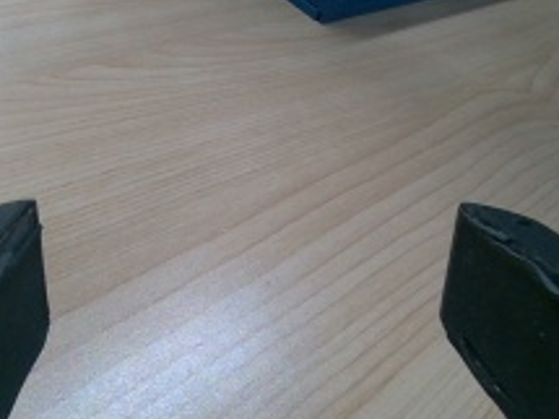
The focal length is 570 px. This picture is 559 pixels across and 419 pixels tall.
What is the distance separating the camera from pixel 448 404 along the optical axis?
0.18 meters

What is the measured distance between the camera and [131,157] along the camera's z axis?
21.4 centimetres

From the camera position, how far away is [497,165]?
0.937 feet

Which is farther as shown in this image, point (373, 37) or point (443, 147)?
point (373, 37)

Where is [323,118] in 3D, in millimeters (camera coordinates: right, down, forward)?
(19, -42, 269)

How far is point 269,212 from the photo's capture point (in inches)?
8.50

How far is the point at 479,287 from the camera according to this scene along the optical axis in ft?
0.33

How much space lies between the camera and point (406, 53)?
0.34 m

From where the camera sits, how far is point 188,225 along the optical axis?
19.9cm

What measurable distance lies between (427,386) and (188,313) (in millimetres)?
80

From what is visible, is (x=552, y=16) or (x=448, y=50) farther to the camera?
(x=552, y=16)

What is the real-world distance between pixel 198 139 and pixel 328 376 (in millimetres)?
111

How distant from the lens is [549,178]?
29.1cm

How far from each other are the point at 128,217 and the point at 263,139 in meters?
0.08

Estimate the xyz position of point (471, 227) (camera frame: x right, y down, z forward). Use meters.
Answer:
(0.032, 0.003, 0.101)

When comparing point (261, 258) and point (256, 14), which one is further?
point (256, 14)

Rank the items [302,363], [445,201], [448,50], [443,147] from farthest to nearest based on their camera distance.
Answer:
1. [448,50]
2. [443,147]
3. [445,201]
4. [302,363]

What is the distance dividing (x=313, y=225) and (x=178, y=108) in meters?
0.08

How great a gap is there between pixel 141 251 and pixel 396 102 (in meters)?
0.17

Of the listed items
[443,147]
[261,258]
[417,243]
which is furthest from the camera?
[443,147]

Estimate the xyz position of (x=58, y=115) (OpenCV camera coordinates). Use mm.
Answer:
(-88, -37, 217)

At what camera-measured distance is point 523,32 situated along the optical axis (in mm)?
411

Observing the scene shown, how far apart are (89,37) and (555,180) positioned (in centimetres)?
23.2
